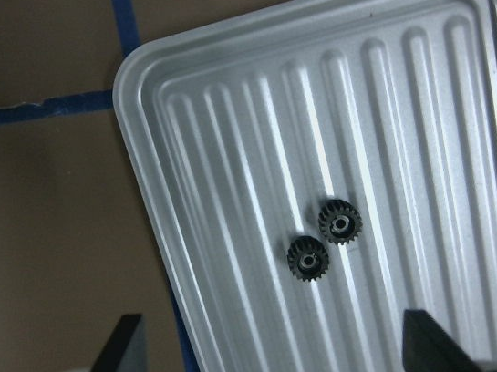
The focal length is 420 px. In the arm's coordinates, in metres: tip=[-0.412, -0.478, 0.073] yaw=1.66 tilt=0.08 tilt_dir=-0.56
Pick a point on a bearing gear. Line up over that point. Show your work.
Bearing gear: pixel (307, 257)
Going straight down, the gripper lands at: (268, 250)
Error right in the image ≈ 0.021 m
Error up in the image ≈ -0.003 m
Image right, in the arm's axes = (cos(yaw), sin(yaw)) = (cos(1.66), sin(1.66)) = (-0.089, 0.996)
Image up, in the arm's axes = (-sin(yaw), cos(yaw)) = (-0.996, -0.089)
Move = error right × image right + error up × image up = 0.021 × (-0.089, 0.996) + (-0.003) × (-0.996, -0.089) = (0.001, 0.021) m
New position = tip + move = (-0.412, -0.478) + (0.001, 0.021) = (-0.411, -0.457) m
Distance to move = √(0.001² + 0.021²) = 0.021 m
Lined up to begin with (within 0.02 m)? 0.021 ≥ 0.02, so no
